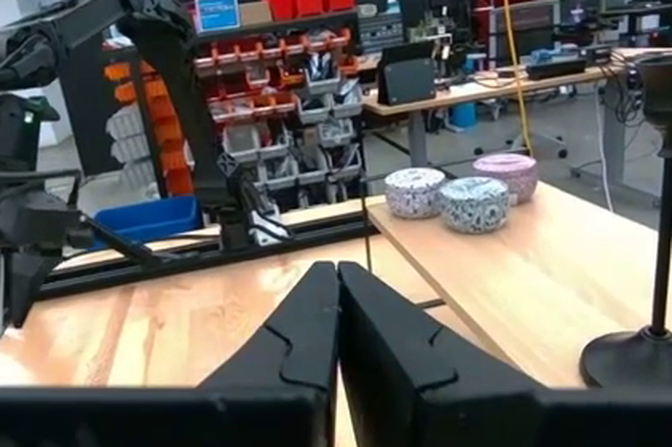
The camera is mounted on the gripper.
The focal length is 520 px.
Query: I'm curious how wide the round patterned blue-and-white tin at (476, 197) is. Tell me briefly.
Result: Something like 60 mm.
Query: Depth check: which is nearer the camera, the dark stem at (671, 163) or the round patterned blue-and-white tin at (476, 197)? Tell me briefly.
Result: Should be the dark stem.
